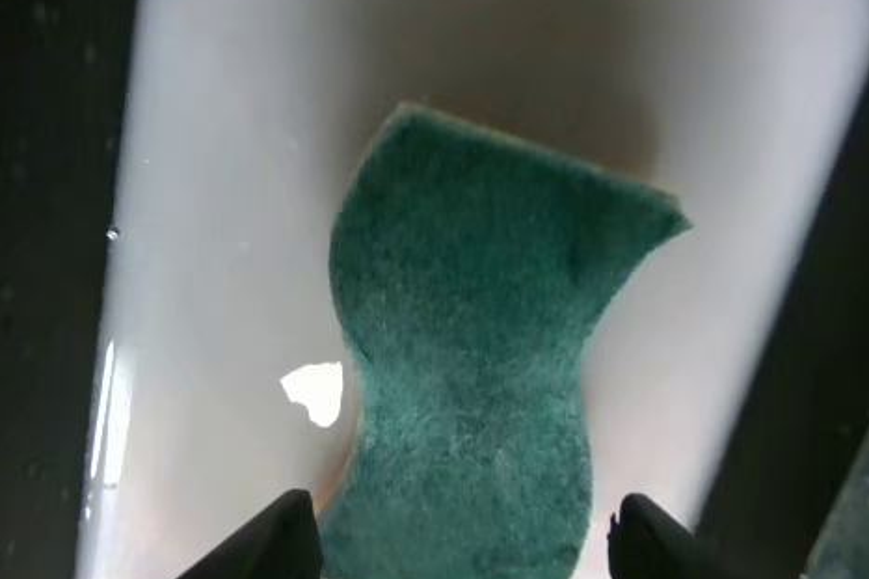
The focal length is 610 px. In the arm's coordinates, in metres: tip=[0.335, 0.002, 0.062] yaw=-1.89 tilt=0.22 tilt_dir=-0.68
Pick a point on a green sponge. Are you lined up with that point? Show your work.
Green sponge: pixel (492, 237)
Spot straight below the gripper: (446, 415)
Gap right in the image ≈ 0.010 m
Gap up in the image ≈ 0.040 m
Image right, in the arm's axes = (cos(yaw), sin(yaw)) = (cos(-1.89), sin(-1.89)) = (-0.314, -0.949)
Image up, in the arm's axes = (-sin(yaw), cos(yaw)) = (0.949, -0.314)
Move = gap right × image right + gap up × image up = 0.010 × (-0.314, -0.949) + 0.040 × (0.949, -0.314) = (0.035, -0.022) m
New position = tip + move = (0.335, 0.002) + (0.035, -0.022) = (0.370, -0.020) m
Length of the move = √(0.035² + (-0.022)²) = 0.041 m
Lined up (within 0.02 m)? 0.041 ≥ 0.02, so no
